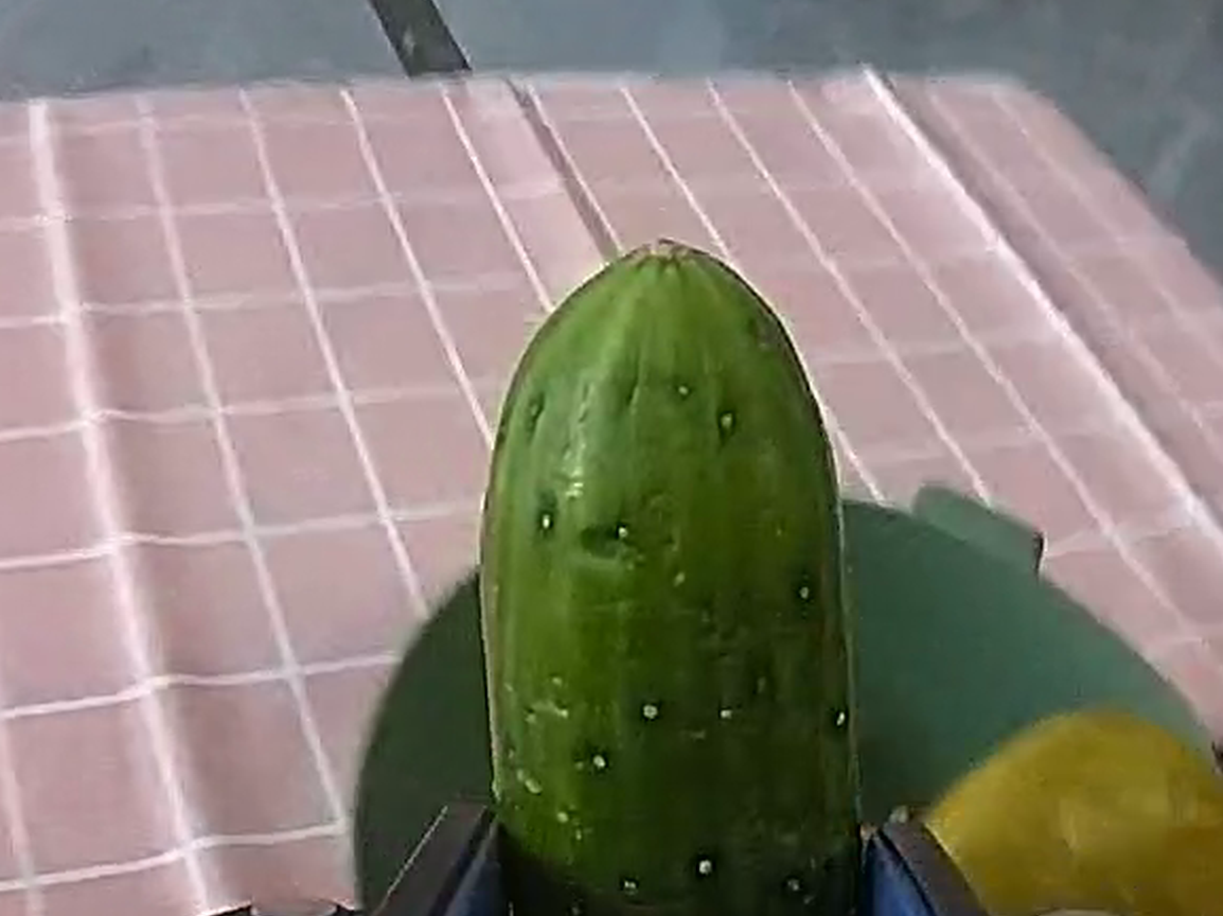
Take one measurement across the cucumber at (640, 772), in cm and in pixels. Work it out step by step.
True size ≈ 3.2 cm
Endpoints: (490, 784), (855, 757)
Size in the image = sqrt((855 - 490)^2 + (784 - 757)^2) = 366 px
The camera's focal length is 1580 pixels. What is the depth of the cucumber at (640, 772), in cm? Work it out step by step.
Depth = focal length * true size / size in the image = 1580 * 3.2 / 366 = 13.8 cm
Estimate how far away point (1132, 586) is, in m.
0.458
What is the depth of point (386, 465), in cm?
41.4
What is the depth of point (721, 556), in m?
0.128
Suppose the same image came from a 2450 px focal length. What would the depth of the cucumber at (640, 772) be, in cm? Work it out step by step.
Depth = focal length * true size / size in the image = 2450 * 3.2 / 366 = 21.4 cm
